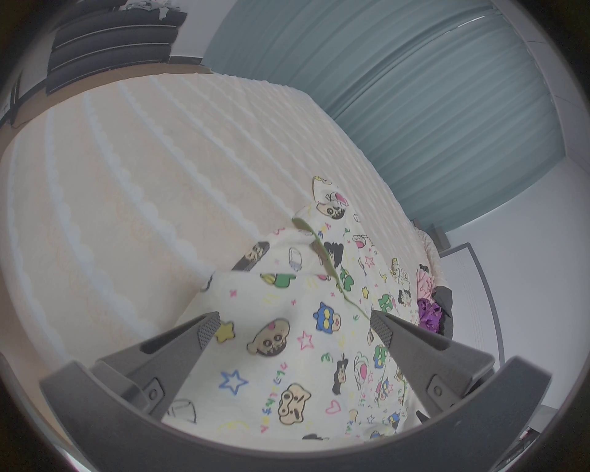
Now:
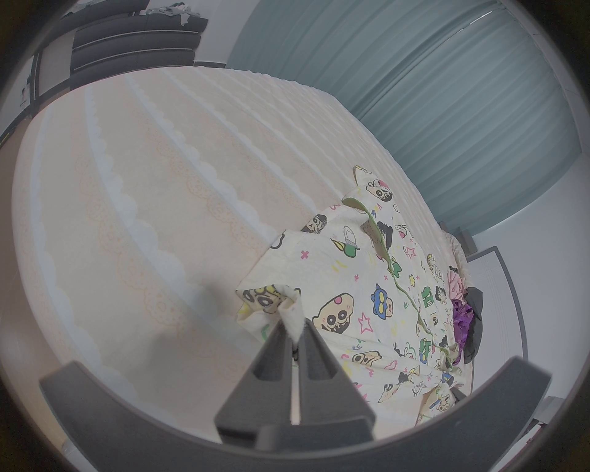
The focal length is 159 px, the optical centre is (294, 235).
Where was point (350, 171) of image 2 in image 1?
[309, 183]
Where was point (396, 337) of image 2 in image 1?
[344, 348]
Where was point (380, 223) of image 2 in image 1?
[327, 243]
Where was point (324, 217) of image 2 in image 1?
[265, 243]
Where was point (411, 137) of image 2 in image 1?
[385, 137]
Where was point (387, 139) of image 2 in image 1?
[362, 138]
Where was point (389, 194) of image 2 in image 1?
[341, 210]
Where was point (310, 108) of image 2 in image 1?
[275, 113]
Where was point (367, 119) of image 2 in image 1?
[343, 117]
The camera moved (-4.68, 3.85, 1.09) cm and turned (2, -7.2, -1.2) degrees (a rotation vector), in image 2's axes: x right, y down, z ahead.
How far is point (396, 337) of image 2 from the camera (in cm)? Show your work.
Match in image 1: (344, 348)
Lens distortion: too large to triangulate
Estimated depth ≈ 17.3 cm
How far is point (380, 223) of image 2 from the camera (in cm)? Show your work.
Match in image 1: (327, 243)
Lens distortion: too large to triangulate
Estimated depth ≈ 21.2 cm
